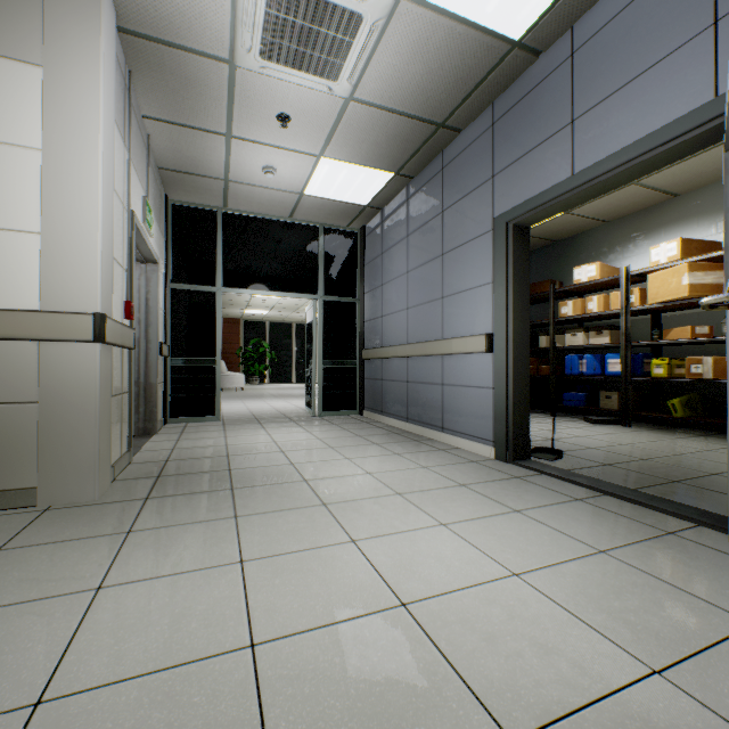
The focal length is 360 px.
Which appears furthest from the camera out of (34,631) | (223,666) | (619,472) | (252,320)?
(252,320)

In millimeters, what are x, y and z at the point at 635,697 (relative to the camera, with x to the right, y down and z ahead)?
(673, 828, 906)

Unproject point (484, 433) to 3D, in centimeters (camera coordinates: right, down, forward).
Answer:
(114, 65, 346)

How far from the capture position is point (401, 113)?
11.7ft

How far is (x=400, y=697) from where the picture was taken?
90cm

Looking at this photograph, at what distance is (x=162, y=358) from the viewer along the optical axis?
16.5 feet

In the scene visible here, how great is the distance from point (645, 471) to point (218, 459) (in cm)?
358

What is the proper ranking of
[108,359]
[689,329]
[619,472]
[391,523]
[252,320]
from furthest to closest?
[252,320]
[689,329]
[619,472]
[108,359]
[391,523]

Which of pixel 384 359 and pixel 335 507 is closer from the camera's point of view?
pixel 335 507

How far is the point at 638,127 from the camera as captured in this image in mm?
2211

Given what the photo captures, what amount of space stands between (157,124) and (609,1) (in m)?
3.94

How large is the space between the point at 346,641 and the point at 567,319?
259 inches

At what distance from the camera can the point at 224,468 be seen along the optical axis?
2.96 metres

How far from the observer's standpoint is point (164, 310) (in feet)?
17.0

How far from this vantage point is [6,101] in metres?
2.11

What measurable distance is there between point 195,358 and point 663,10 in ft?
18.9

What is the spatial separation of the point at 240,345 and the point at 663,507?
17.9m

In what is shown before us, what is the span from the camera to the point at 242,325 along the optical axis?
1816cm

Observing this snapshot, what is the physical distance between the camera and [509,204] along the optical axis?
318cm

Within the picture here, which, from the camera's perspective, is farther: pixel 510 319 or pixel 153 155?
pixel 153 155

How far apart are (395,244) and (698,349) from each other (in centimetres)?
440

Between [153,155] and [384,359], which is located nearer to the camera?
[153,155]

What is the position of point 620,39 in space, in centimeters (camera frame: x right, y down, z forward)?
(162, -206, 231)
